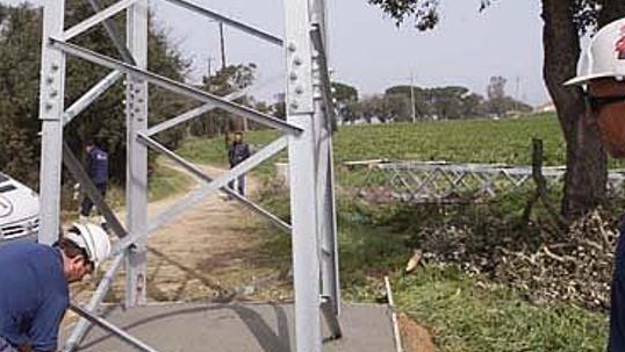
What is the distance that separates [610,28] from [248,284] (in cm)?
795

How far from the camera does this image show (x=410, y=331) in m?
6.51

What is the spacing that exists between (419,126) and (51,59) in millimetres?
64026

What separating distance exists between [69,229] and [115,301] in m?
4.73

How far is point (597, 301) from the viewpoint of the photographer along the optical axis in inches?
290

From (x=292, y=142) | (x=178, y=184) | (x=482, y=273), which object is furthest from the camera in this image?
(x=178, y=184)

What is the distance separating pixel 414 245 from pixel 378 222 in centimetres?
318

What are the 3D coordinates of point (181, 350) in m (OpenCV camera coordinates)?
(-0.97, 1.30, 5.58)

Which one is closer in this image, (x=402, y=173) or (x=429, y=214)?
(x=429, y=214)

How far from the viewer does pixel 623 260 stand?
2.17 m

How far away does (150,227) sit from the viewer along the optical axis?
4.82m

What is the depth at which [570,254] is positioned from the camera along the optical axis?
8.36 m

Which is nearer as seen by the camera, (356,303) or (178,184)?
(356,303)

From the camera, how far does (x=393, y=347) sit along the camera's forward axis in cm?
571

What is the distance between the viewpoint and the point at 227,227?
51.2 feet

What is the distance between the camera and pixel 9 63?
18761 mm

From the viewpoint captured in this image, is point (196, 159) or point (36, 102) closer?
point (36, 102)

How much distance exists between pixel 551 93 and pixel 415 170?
883cm

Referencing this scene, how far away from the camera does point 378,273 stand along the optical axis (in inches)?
368

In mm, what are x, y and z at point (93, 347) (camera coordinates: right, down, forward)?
(-1675, 1316, 5678)

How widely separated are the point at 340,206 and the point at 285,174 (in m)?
4.54

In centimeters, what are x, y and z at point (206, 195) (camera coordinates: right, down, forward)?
(-68, 13, 484)

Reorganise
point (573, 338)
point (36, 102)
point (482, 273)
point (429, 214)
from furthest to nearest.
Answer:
point (36, 102), point (429, 214), point (482, 273), point (573, 338)
